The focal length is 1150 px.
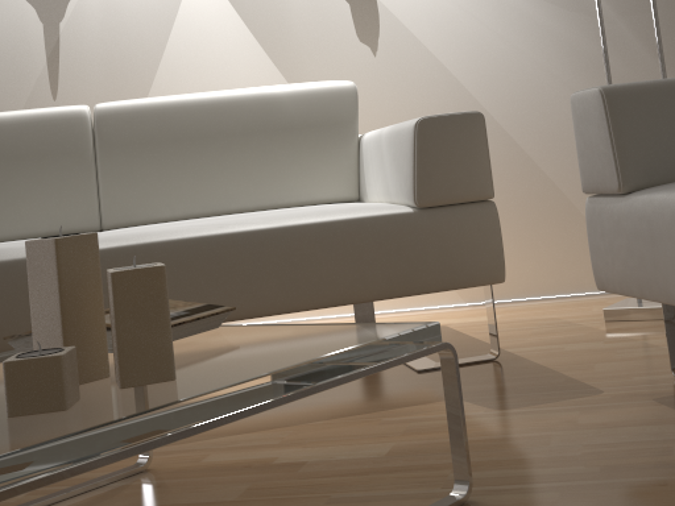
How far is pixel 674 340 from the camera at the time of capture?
2325mm

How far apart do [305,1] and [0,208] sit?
53.2 inches

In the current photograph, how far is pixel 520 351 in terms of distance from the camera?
2852mm

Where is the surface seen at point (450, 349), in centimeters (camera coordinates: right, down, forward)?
(16, 13, 167)

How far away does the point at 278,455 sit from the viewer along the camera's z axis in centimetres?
211

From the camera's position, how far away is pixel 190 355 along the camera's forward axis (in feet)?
5.35

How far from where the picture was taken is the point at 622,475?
1.71 metres

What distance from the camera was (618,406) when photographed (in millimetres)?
2141

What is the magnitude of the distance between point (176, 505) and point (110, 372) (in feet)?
1.25

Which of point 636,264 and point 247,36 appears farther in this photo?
point 247,36

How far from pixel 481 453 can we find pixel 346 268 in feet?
2.34

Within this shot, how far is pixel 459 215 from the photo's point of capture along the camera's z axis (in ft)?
8.52

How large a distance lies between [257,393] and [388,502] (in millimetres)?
436

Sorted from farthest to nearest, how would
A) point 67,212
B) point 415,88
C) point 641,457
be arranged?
point 415,88 > point 67,212 > point 641,457

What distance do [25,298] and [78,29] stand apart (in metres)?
1.90

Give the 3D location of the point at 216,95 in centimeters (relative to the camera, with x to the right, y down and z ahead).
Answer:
(-33, -43, 317)

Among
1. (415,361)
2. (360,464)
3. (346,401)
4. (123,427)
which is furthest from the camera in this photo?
(415,361)

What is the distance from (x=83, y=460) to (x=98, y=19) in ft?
10.2

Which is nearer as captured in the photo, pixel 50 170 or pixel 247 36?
pixel 50 170

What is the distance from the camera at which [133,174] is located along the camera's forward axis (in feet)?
10.1

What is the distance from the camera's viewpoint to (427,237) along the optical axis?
2582 mm

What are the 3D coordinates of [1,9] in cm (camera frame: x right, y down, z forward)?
(-122, -88, 417)

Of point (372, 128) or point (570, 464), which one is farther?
point (372, 128)
